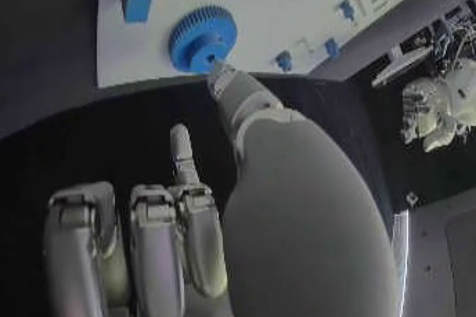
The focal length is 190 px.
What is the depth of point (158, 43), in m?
0.13
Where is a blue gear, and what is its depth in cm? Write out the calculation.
Position in the image: (208, 35)
Opposite edges: (175, 67), (229, 13)
Size in pixels = sqrt((229 - 175)^2 + (67 - 13)^2) = 76 px
Physical size: about 5.7 cm
Distance = focal length * physical size / size in pixels = 190 * 5.7 / 76 = 14.2 cm
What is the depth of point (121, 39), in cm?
10.4
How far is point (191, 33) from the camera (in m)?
0.12
